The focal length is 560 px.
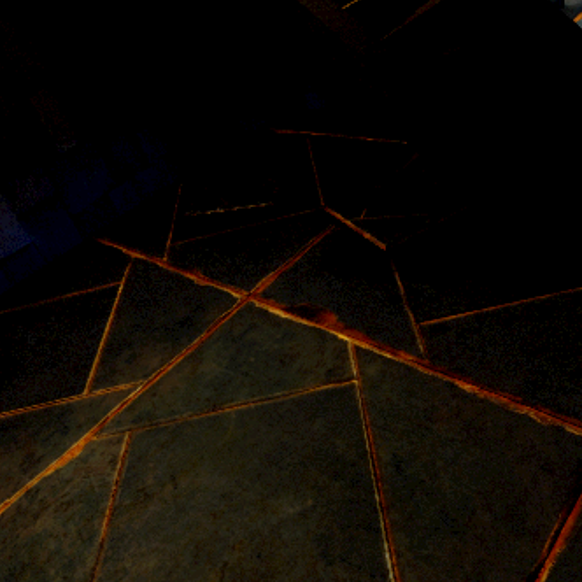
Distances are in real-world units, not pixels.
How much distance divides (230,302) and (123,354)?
926 mm

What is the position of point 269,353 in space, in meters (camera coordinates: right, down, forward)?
(-0.15, 0.45, 3.97)

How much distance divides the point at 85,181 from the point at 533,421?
200 inches

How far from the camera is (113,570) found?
116 inches

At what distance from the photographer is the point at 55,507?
3393 millimetres

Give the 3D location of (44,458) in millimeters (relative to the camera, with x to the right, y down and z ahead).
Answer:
(-1625, 1117, 3751)

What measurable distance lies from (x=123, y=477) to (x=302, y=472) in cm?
114

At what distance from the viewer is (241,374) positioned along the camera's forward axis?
387 centimetres

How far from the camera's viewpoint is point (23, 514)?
11.2 ft

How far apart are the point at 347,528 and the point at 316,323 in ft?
5.34

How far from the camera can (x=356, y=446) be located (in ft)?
10.3

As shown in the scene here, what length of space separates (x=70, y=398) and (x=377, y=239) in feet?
8.62

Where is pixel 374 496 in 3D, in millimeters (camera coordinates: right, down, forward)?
(437, 1070, 2864)

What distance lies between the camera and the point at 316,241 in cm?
497

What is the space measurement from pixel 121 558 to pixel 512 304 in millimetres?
2822

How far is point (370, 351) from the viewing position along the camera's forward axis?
370 centimetres

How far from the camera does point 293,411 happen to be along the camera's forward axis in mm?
3478

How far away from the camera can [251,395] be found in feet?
12.1
